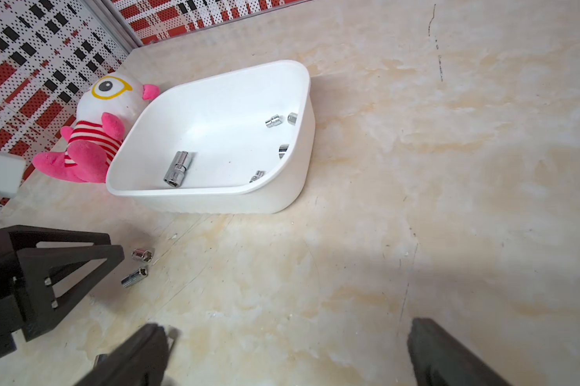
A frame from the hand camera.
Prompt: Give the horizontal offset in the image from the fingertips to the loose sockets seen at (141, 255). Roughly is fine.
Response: Left: 171 mm.

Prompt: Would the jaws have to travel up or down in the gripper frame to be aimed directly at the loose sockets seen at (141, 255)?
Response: Down.

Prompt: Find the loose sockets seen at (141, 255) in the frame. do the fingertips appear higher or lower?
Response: Lower.

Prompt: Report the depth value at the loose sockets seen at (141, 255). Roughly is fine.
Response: ~309 mm.

